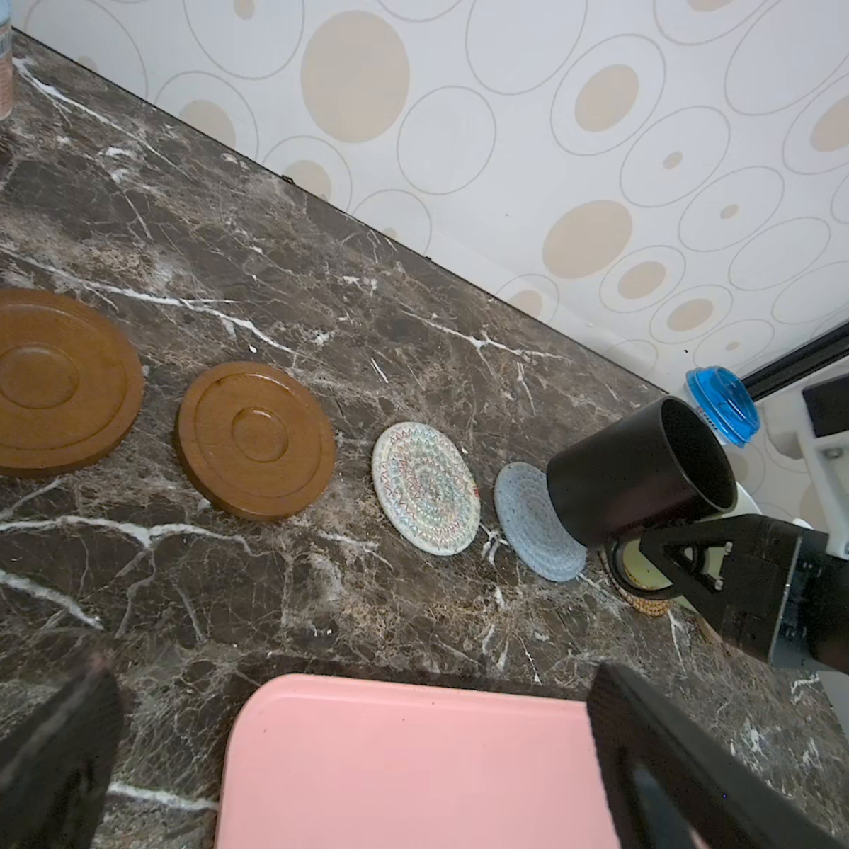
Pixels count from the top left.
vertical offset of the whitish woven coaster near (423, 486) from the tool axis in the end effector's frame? Down: 12.3 centimeters
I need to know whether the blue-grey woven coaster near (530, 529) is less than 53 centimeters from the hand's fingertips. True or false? True
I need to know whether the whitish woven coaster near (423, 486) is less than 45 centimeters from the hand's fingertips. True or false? True
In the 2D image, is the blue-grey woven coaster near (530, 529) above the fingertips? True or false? True
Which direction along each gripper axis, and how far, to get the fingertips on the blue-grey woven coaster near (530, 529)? Right: 15.5 centimeters, down: 17.8 centimeters, forward: 27.4 centimeters
